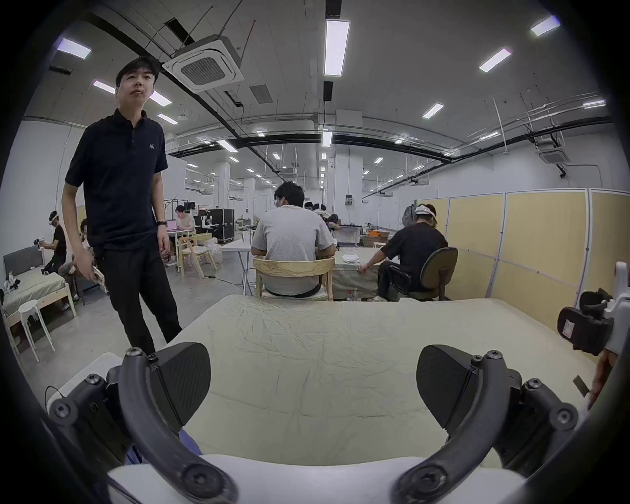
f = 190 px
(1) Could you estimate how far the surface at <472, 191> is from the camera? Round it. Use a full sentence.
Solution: In camera coordinates, the surface at <472, 191> has a depth of 5.2 m.
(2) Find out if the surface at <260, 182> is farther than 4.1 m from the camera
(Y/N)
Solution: Y
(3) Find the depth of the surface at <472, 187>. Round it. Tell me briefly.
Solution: The surface at <472, 187> sits 5.2 m from the camera.
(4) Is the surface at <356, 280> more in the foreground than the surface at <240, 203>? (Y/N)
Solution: Y
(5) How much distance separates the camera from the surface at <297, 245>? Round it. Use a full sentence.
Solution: The distance from the camera to the surface at <297, 245> comes out to 1.1 m.
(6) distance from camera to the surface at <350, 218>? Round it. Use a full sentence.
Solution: The z-distance from the camera to the surface at <350, 218> is 6.4 m.
